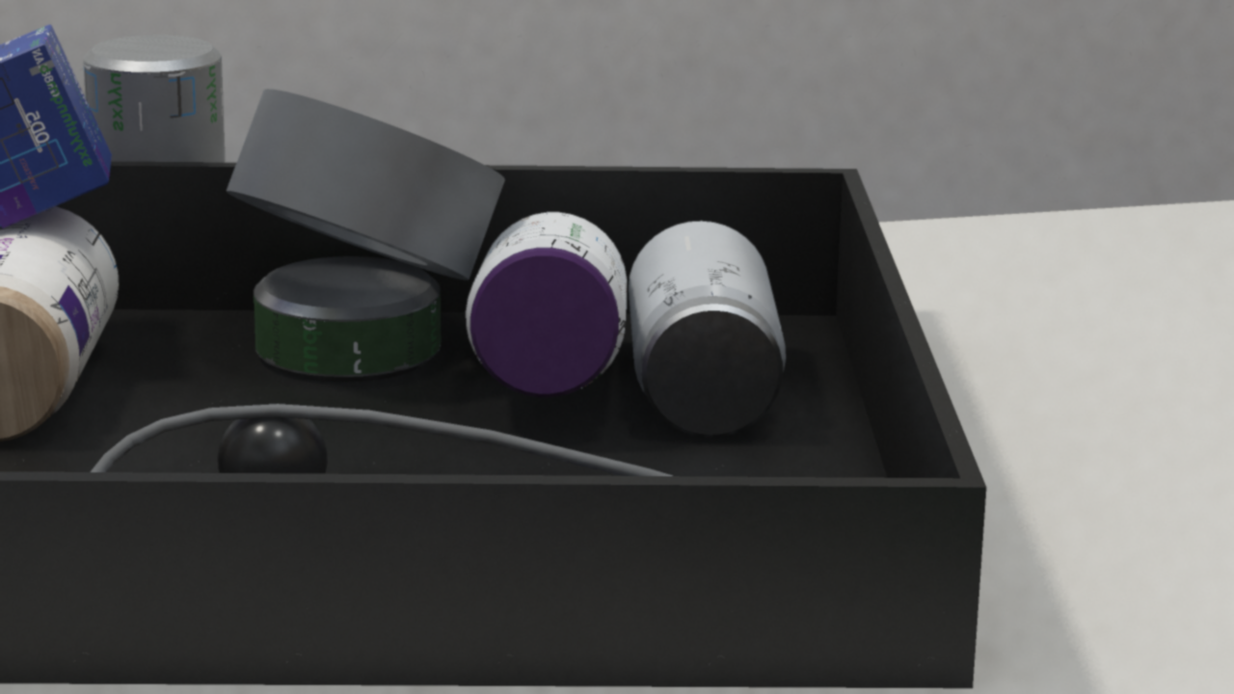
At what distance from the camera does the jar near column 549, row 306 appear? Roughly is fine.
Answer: roughly 1072 mm
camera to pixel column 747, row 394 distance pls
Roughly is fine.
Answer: roughly 1091 mm
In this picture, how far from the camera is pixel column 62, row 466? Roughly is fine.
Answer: roughly 1064 mm
